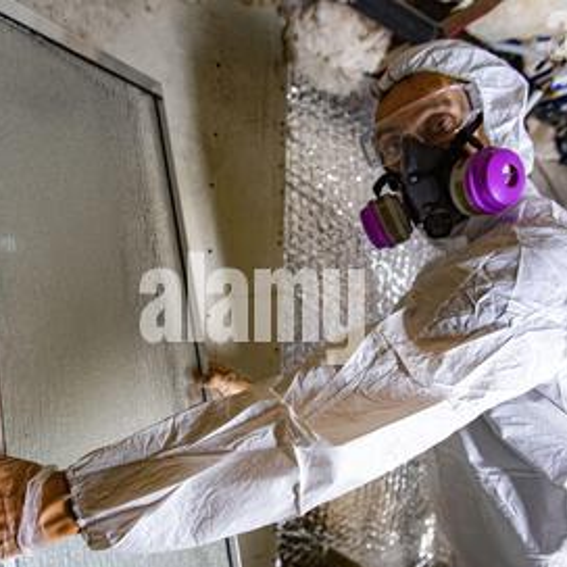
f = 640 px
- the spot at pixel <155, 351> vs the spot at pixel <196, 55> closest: The spot at pixel <155, 351>.
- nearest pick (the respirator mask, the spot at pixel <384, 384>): The spot at pixel <384, 384>.
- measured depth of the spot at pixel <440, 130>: 65.6 cm.
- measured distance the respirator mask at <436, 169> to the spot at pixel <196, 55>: 34.5 cm.
